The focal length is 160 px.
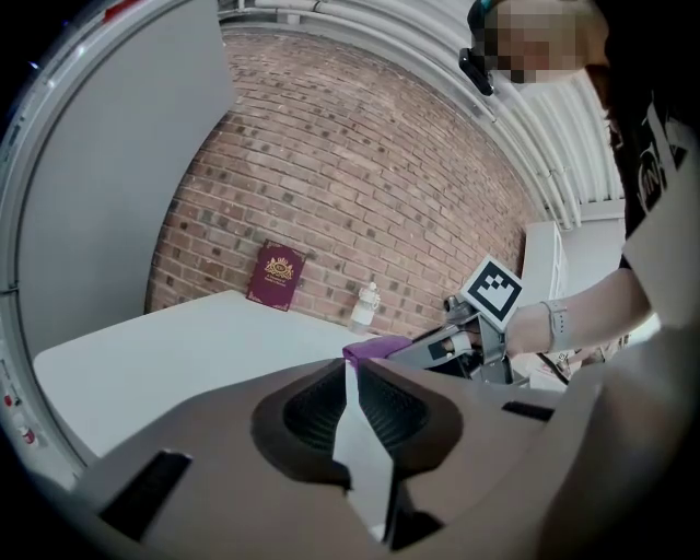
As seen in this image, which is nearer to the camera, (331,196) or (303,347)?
(303,347)

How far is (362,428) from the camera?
176 mm

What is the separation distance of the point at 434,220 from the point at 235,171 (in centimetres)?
93.7

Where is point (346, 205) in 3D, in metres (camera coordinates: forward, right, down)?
(0.645, -0.014, -0.301)

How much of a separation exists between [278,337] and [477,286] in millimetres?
394

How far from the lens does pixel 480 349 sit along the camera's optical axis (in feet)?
0.493

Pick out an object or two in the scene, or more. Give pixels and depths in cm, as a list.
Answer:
- cloth (377, 349): 21.4 cm

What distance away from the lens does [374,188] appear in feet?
2.206

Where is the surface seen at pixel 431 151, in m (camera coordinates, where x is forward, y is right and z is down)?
(0.747, 0.466, -0.723)

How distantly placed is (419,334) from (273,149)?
108.8cm

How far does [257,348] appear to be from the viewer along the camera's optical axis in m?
0.280

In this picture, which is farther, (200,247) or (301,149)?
(301,149)

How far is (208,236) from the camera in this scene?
51.0 centimetres

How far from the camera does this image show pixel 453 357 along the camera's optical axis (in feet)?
0.529

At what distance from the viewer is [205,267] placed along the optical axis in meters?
0.514

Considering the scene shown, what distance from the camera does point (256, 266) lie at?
1.725 ft

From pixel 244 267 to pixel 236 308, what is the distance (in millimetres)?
209

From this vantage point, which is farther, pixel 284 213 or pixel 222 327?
pixel 284 213
